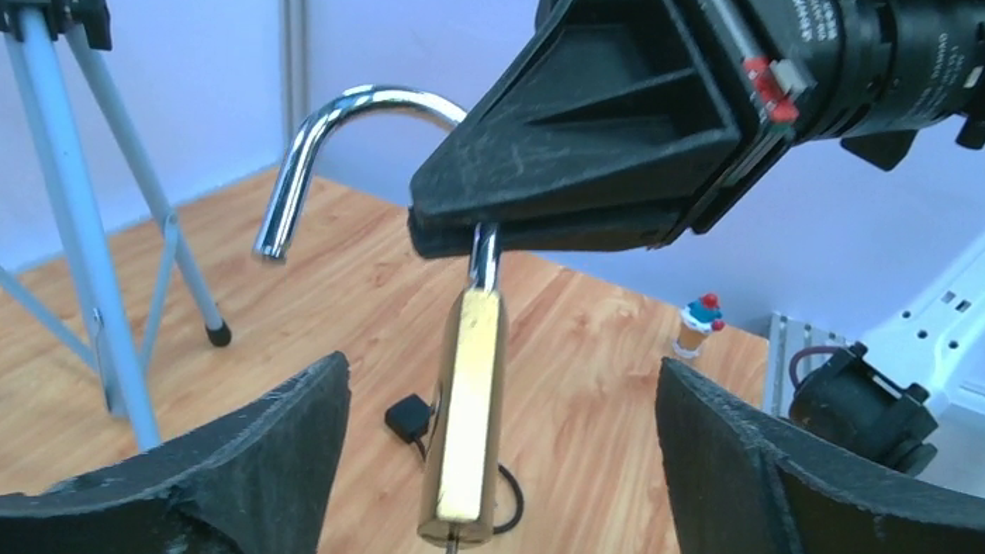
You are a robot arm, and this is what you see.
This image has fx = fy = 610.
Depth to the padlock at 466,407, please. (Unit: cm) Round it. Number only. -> 12
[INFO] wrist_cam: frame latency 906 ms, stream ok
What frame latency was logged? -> The logged frame latency was 906 ms.
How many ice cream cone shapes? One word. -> One
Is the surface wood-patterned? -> Yes, it has wood grain.
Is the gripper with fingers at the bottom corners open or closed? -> The gripper is open.
